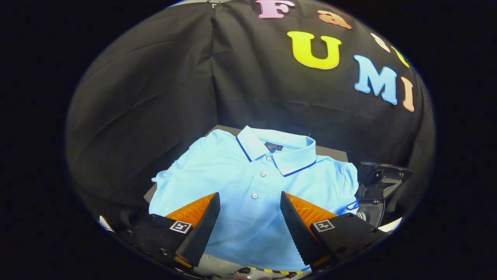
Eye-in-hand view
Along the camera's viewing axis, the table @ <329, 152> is 10.8 in out.
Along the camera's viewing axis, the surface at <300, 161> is 9.1 in out.
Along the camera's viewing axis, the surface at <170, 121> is 24.2 in out.
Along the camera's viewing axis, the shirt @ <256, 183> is 8.2 in out.
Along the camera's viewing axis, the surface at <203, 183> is 8.2 in out.
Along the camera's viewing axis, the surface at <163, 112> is 22.0 in out.
